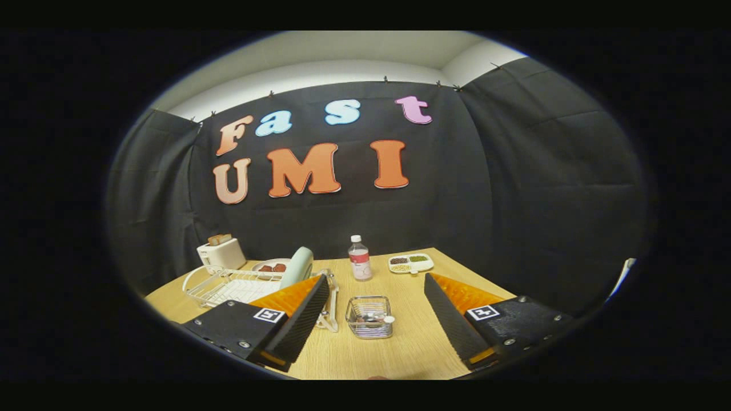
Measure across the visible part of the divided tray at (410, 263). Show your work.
Real size ≈ 16.7 cm
Opposite edges: (388, 267), (433, 261)
Size in pixels = √((433 - 388)² + (267 - 261)²) = 45 px
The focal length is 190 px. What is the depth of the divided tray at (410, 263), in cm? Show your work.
Distance = focal length · real size / size in pixels = 190 · 16.7 / 45 = 70.5 cm
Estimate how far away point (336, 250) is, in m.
0.852
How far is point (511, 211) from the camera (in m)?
0.690
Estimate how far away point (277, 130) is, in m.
0.787
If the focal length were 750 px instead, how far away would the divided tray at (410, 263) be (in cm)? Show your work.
Distance = focal length · real size / size in pixels = 750 · 16.7 / 45 = 278.3 cm
